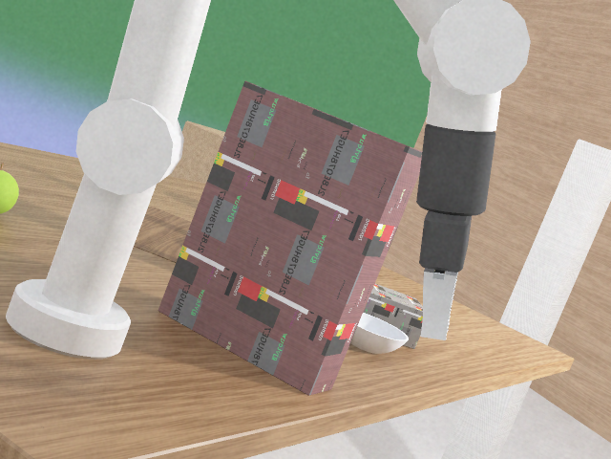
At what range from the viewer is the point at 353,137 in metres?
0.933

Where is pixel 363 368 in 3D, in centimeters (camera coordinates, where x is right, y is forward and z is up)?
(7.4, 113.0, -17.7)

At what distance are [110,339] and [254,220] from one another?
0.235 meters

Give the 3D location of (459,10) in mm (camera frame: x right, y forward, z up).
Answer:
(129, 741, 183)

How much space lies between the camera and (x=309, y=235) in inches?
37.40

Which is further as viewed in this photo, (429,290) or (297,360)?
(297,360)

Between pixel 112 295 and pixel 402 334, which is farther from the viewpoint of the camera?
pixel 402 334

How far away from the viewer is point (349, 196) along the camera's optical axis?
36.66 inches

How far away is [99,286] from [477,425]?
6.985 ft

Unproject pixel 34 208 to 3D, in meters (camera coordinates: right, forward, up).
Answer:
(-0.390, 1.297, 0.030)

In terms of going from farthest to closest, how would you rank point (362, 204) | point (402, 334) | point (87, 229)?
point (402, 334)
point (362, 204)
point (87, 229)

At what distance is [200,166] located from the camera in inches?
110.08

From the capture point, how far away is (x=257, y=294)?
975 mm

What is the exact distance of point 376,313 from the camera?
132.6 centimetres

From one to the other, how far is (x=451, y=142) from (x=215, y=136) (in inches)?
80.65

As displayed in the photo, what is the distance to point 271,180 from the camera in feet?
3.198

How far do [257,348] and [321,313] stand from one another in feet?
0.285

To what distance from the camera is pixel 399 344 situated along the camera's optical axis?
1.214 meters

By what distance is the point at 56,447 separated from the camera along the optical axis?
625 mm

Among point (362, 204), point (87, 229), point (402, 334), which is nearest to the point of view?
point (87, 229)

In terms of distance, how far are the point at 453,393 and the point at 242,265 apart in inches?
16.46

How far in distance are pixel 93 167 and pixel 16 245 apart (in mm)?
351
